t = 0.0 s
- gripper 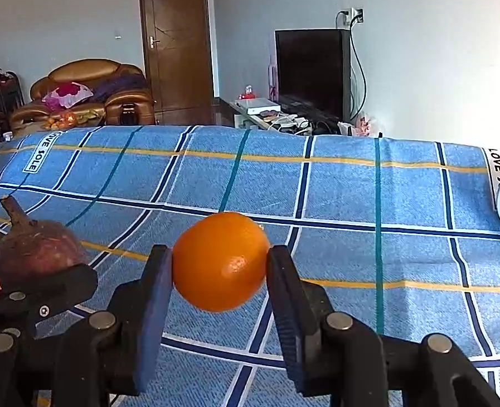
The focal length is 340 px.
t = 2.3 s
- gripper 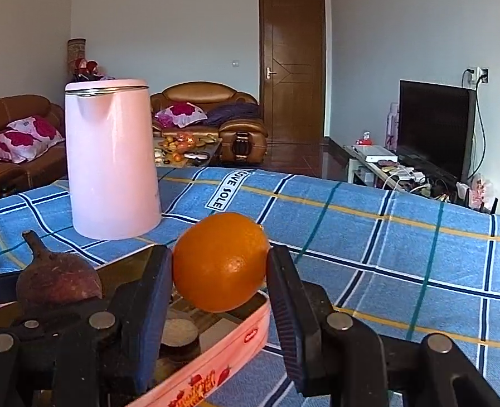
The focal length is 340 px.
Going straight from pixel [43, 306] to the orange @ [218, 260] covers 104 mm.
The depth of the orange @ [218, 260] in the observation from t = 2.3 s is 113 mm.
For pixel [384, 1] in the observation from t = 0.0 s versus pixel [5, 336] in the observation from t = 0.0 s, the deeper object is pixel [384, 1] in the observation from t = 0.0 s.
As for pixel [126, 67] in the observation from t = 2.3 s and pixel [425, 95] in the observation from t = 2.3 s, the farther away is pixel [126, 67] in the observation from t = 2.3 s.
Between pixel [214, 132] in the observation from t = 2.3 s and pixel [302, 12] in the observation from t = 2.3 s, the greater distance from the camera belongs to pixel [302, 12] in the observation from t = 2.3 s.
